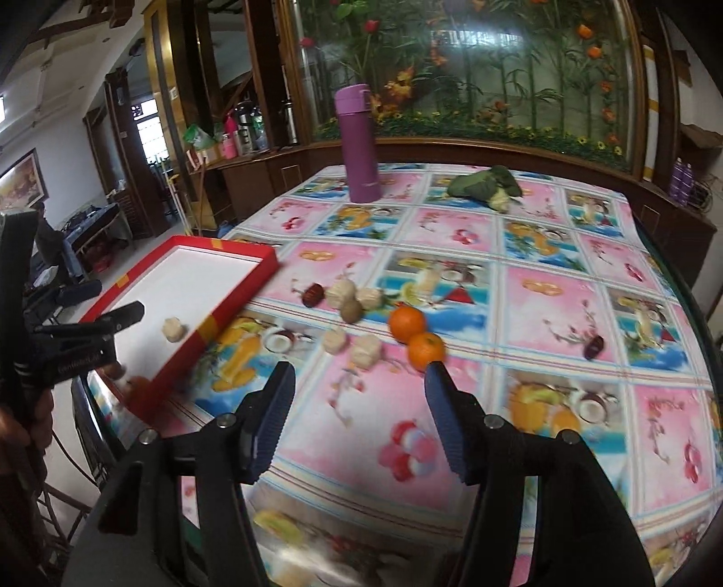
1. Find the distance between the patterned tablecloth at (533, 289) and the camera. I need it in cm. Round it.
The depth is 27 cm.
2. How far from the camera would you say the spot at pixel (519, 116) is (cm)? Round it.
The camera is 94 cm from the spot at pixel (519, 116).
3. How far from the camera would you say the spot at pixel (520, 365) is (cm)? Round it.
I'd estimate 20 cm.
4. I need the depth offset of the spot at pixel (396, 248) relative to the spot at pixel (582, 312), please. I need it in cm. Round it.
13 cm, approximately.
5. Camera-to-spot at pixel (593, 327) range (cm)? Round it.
Roughly 21 cm from the viewpoint.
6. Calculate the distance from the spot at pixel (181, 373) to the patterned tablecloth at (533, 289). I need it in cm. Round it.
~39 cm
